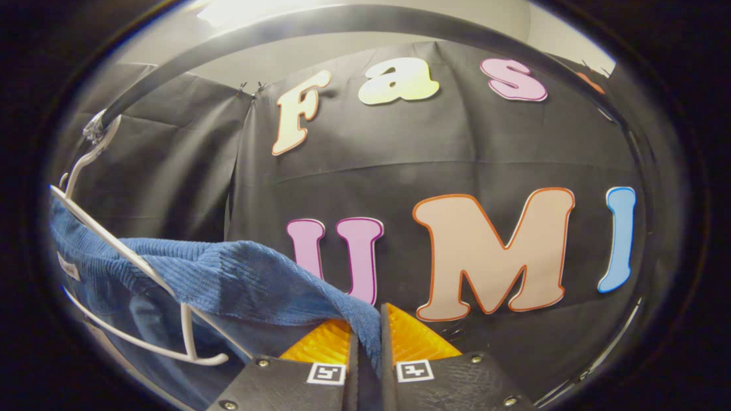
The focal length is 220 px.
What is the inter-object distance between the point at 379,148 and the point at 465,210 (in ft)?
0.866

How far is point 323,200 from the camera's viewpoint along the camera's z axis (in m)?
0.532

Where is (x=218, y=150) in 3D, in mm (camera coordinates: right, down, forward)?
(-615, -272, 692)

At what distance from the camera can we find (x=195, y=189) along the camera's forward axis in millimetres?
557

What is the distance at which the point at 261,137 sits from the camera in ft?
2.419

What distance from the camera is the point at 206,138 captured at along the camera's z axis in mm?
639

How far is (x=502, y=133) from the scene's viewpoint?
1.272 feet

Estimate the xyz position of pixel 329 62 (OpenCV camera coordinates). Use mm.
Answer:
(-157, -716, 703)

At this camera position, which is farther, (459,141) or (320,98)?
(320,98)

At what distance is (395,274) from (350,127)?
17.76 inches

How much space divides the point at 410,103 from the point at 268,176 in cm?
51.9

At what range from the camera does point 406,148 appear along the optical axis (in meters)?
0.465

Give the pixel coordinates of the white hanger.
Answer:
[124,250]

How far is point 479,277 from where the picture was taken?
341 millimetres

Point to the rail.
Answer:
[352,18]

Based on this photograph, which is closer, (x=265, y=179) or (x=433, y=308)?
(x=433, y=308)

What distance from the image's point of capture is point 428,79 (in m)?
0.497

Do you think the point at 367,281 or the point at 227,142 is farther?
the point at 227,142

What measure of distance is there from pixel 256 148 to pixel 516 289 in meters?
0.966
